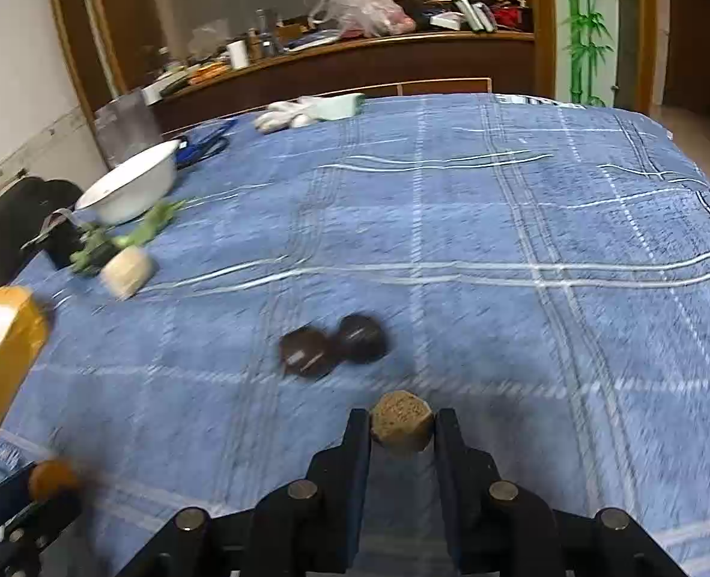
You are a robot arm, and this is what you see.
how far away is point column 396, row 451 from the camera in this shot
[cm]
11.2
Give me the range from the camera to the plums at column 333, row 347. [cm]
16.4
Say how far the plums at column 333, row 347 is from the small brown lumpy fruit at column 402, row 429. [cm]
6.4
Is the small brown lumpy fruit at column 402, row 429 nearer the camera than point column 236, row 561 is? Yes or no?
no
